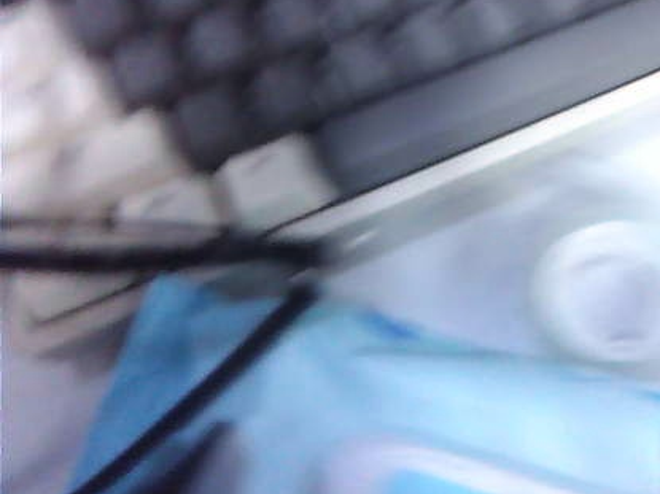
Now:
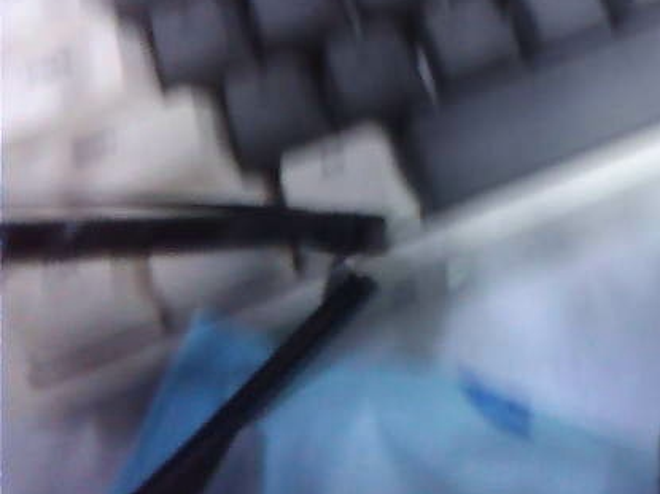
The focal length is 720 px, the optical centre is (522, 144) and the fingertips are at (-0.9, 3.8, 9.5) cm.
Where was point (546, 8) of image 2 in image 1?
[412, 50]
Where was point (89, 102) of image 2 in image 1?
[67, 120]
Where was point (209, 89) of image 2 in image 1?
[165, 108]
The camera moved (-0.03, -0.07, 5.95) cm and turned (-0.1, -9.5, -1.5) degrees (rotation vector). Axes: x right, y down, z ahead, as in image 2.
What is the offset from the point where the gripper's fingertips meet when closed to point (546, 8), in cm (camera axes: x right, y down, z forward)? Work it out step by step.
Match in image 1: (412, 50)
Lens distortion: small
With the camera's turn undone = (412, 50) rotated by (0.1, 9.5, 1.5) degrees = (535, 49)
Disparity in y = 49 − 8 = 41 px
Pixels from centre = 49 − 144 = -95 px
Depth = (focal length × move down − pixels from centre × move ahead) / disparity = (720 × (-0.07) − (-95) × 5.95) / 41 = (-50.4 − (-565.25)) / 41 = 514.85 / 41 = 12.6 cm
Right of the camera = (x − centre x) × depth / focal length = (546 − 522) × 12.6 / 720 = 0.4 cm
Down from the camera = (y − centre y) × depth / focal length = (8 − 144) × 12.6 / 720 = -2.4 cm
From the fingertips = (right, down, depth) − fingertips = (0.4, -2.4, 12.6) − (-0.9, 3.8, 9.5) = (1.3, -6.2, 3.1) cm
If I closed now, would that point be between the fingertips? no
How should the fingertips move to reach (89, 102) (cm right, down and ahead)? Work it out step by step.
Match in image 1: (67, 120)
Lens distortion: small
With the camera's turn undone = (67, 120) rotated by (0.1, 9.5, 1.5) degrees = (220, 111)
Disparity in x = 220 − 89 = 131 px
Pixels from centre = 220 − 522 = -302 px
Depth = (focal length × move right − pixels from centre × move ahead) / disparity = (720 × (-0.03) − (-302) × 5.95) / 131 = (-21.6 − (-1796.9)) / 131 = 1775.3 / 131 = 13.6 cm
Right of the camera = (x − centre x) × depth / focal length = (89 − 522) × 13.6 / 720 = -8.2 cm
Down from the camera = (y − centre y) × depth / focal length = (102 − 144) × 13.6 / 720 = -0.8 cm
From the fingertips = (right, down, depth) − fingertips = (-8.2, -0.8, 13.6) − (-0.9, 3.8, 9.5) = (-7.3, -4.6, 4.1) cm
If I closed now, would that point be between the fingertips? no
